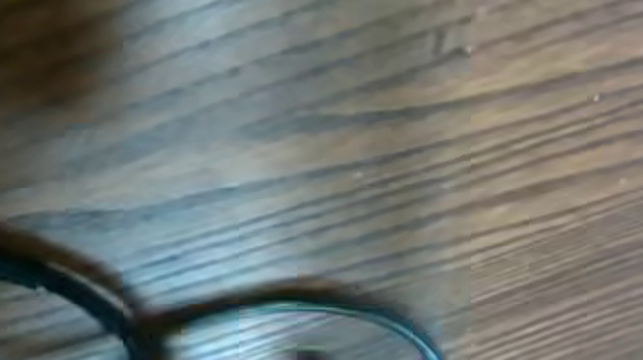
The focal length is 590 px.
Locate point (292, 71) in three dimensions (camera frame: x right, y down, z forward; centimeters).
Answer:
(-0.7, -2.4, 13.2)

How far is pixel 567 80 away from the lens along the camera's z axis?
0.163 m

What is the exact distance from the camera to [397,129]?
0.149 m

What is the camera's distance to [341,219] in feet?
0.503

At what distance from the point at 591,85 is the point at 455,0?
0.051 m

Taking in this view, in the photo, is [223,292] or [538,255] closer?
[223,292]

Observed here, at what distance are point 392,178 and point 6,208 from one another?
3.64 inches

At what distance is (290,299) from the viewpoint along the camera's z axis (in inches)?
6.21

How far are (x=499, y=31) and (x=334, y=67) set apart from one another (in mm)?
43

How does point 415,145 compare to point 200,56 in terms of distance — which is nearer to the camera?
point 200,56

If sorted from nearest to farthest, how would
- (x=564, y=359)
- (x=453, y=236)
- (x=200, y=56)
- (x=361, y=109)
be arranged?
(x=200, y=56) → (x=361, y=109) → (x=453, y=236) → (x=564, y=359)

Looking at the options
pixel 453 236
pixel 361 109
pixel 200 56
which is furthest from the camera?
pixel 453 236

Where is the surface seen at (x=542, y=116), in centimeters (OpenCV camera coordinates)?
(5.8, -1.7, 16.4)

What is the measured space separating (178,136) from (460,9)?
72 millimetres

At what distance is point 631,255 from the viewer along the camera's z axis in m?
0.201

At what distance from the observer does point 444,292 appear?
178 mm

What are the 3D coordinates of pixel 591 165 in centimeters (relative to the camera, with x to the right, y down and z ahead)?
(7.6, -0.4, 17.8)

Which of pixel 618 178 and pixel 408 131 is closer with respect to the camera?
pixel 408 131

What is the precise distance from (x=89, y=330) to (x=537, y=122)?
127 mm

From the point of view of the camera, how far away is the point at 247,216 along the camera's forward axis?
143mm

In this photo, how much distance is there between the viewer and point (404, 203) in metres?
0.159

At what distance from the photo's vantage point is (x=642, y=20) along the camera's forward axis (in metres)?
0.164
